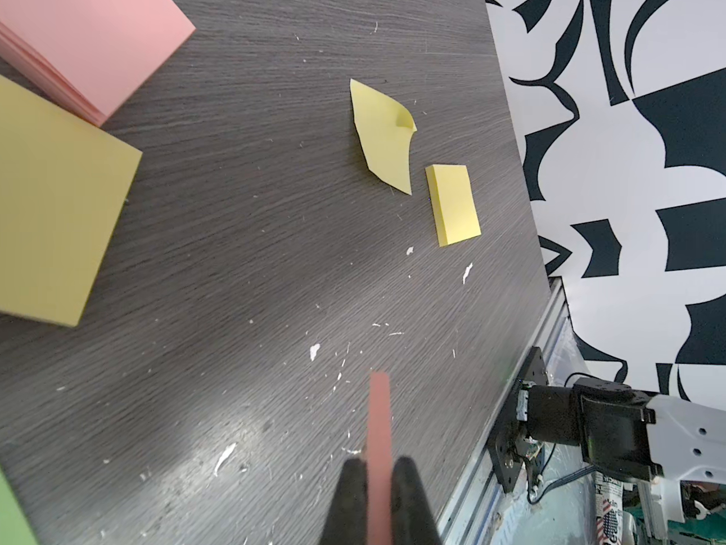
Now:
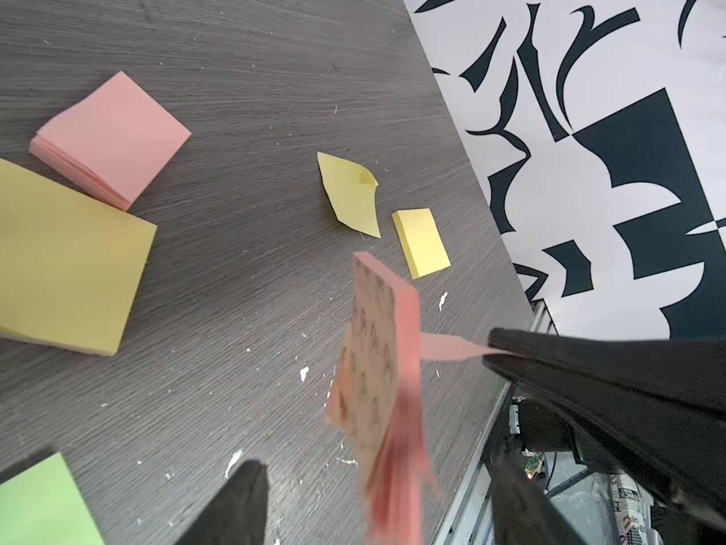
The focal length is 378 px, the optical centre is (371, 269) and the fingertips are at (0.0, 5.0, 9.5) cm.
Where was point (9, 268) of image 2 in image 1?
out of view
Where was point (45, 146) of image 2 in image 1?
out of view
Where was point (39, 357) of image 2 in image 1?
out of view
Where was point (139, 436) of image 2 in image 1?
[107, 428]
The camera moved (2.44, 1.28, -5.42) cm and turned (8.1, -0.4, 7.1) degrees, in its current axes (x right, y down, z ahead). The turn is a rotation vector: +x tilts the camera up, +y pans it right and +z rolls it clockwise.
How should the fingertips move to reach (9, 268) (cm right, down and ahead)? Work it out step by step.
Match in image 1: out of view, so can't triangulate
Estimated depth ≈ 17.0 cm
Right of the camera = (x - centre x) × depth / focal length = (9 - 371) × 17.0 / 378 = -16.3 cm
Down from the camera = (y - centre y) × depth / focal length = (268 - 269) × 17.0 / 378 = 0.0 cm
Offset = (right, down, depth) - fingertips = (-16.3, 0.0, 17.0) - (0.0, 5.0, 9.5) = (-16.3, -5.0, 7.5) cm
Would the fingertips close on that exact spot? no
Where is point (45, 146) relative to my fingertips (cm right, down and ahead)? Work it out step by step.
Match in image 1: out of view, so can't triangulate
Estimated depth ≈ 19.3 cm
Right of the camera ≈ -16.7 cm
Down from the camera ≈ -5.9 cm
Offset = (right, down, depth) - fingertips = (-16.7, -5.9, 19.3) - (0.0, 5.0, 9.5) = (-16.7, -10.9, 9.8) cm
Would the fingertips close on that exact spot? no
